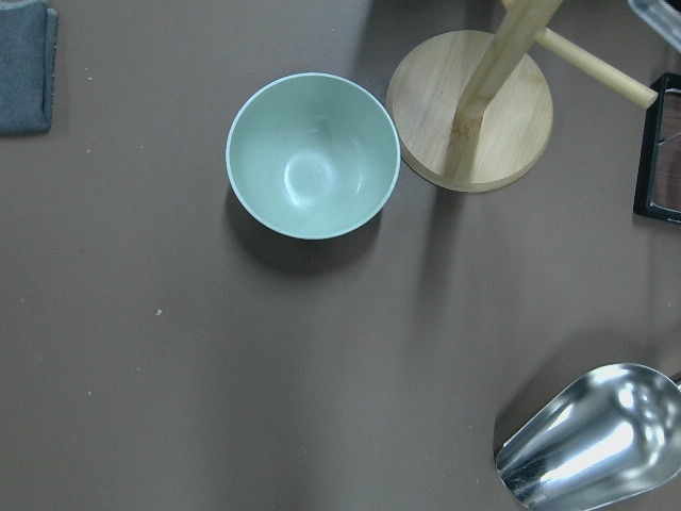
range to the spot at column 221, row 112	441 mm
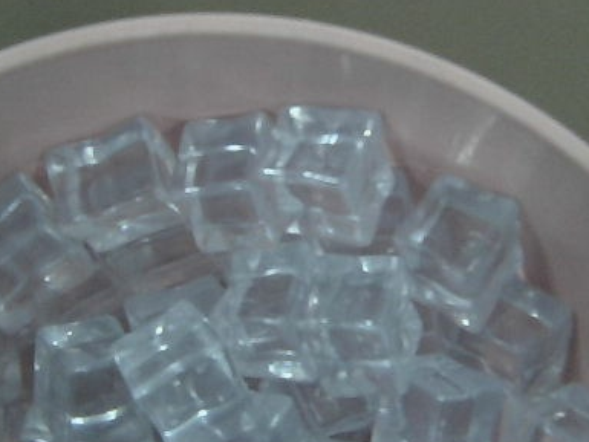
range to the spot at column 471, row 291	156 mm
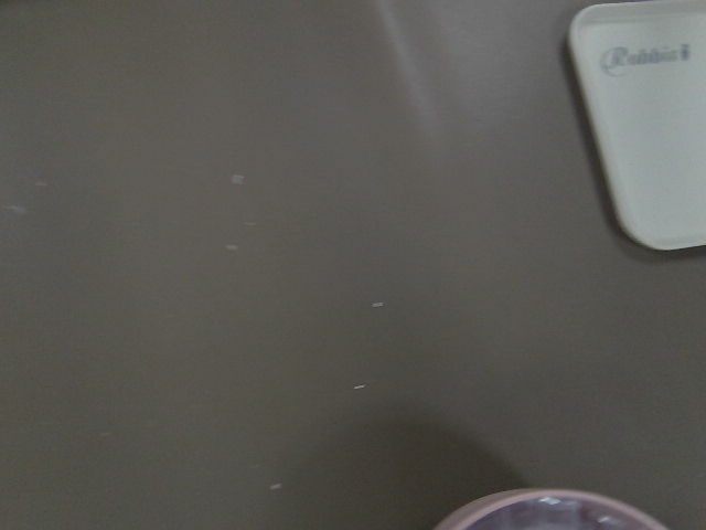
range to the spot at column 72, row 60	406 mm
